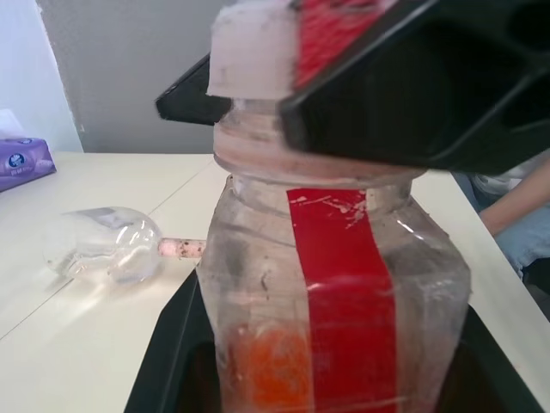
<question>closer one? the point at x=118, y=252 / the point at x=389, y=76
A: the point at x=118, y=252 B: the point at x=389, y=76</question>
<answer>B</answer>
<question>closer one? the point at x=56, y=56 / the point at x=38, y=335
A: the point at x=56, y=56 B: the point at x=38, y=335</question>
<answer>B</answer>
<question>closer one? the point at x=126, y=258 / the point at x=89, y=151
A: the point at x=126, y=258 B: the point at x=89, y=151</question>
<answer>A</answer>
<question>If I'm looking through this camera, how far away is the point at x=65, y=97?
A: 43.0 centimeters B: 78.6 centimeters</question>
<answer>B</answer>
